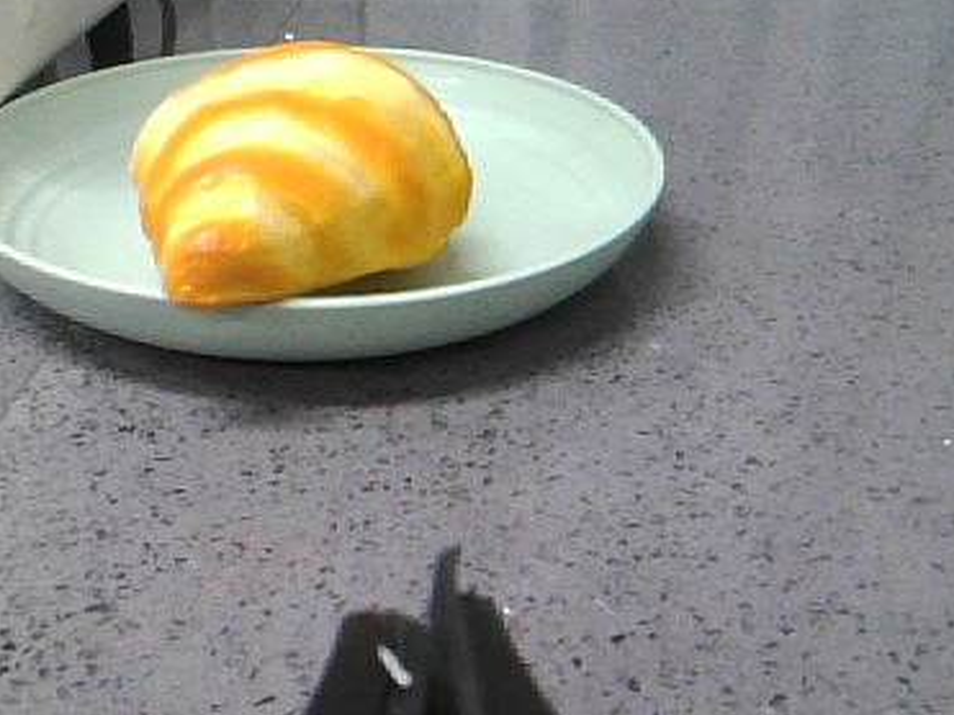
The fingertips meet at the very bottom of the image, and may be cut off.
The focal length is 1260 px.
is it lined up with the plate at (x=572, y=186) within 3cm or not
Answer: No
